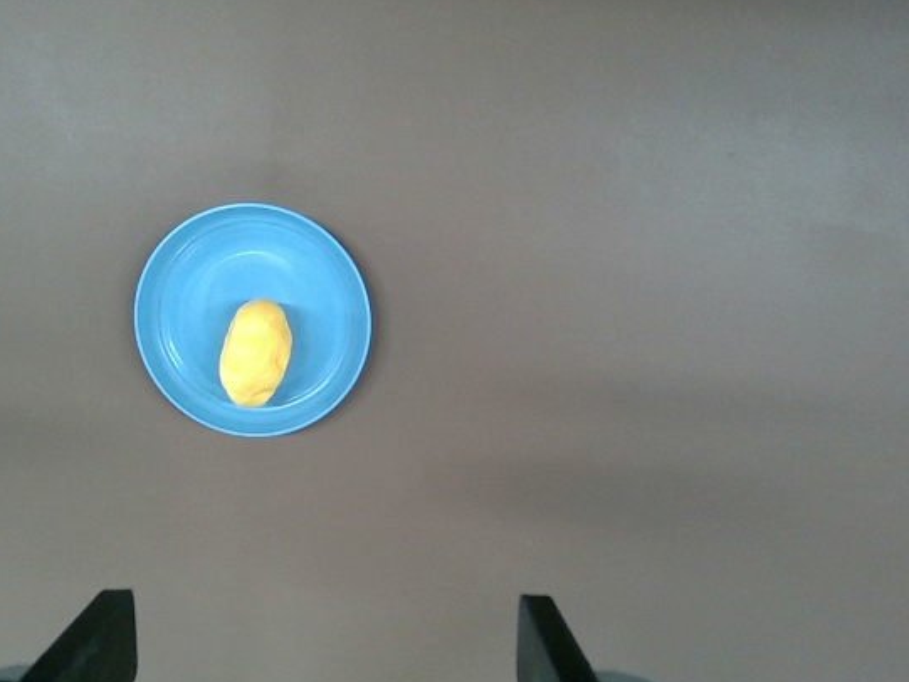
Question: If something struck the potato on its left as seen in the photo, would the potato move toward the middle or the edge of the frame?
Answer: The middle.

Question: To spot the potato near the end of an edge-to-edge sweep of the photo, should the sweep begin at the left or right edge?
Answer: Right.

